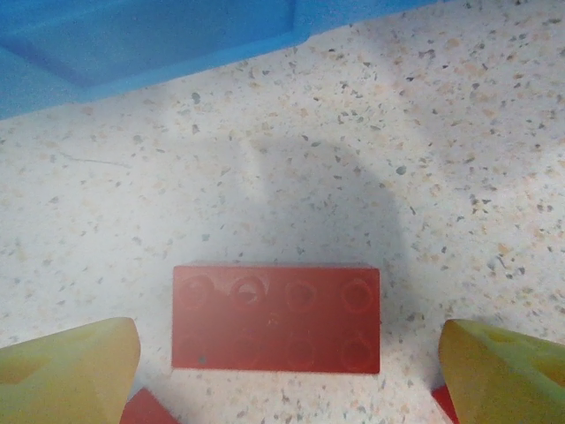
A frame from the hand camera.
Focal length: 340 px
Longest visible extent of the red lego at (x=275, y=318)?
around 63 mm
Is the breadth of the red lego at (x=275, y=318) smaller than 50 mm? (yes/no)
Yes.
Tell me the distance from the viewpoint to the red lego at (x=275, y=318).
103 mm, roughly.
